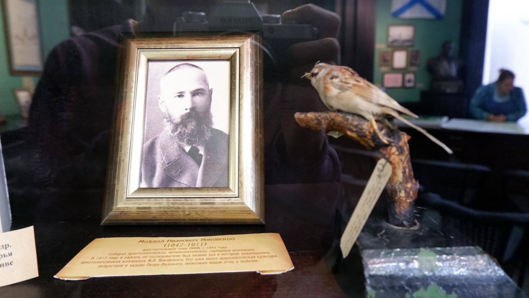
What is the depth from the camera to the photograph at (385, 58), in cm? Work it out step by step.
Opposite edges: (385, 49), (385, 66)
True size parallel to the image plane ≈ 21.9 cm
Size in the image = 66 - 49 = 17 px
Focal length ≈ 360 px
Distance from the camera = focal length · true size / size in the image = 360 · 21.9 / 17 = 463.8 cm
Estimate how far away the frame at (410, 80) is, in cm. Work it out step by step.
Opposite edges: (409, 72), (409, 87)
True size parallel to the image plane ≈ 19.8 cm
Size in the image = 87 - 72 = 15 px
Distance from the camera = focal length · true size / size in the image = 360 · 19.8 / 15 = 475.2 cm
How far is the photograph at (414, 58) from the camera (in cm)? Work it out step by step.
Opposite edges: (414, 49), (414, 66)
True size parallel to the image plane ≈ 21.2 cm
Size in the image = 66 - 49 = 17 px
Distance from the camera = focal length · true size / size in the image = 360 · 21.2 / 17 = 448.9 cm
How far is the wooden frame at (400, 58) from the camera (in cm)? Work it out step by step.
Opposite edges: (399, 50), (399, 69)
True size parallel to the image plane ≈ 24.6 cm
Size in the image = 69 - 50 = 19 px
Distance from the camera = focal length · true size / size in the image = 360 · 24.6 / 19 = 466.1 cm
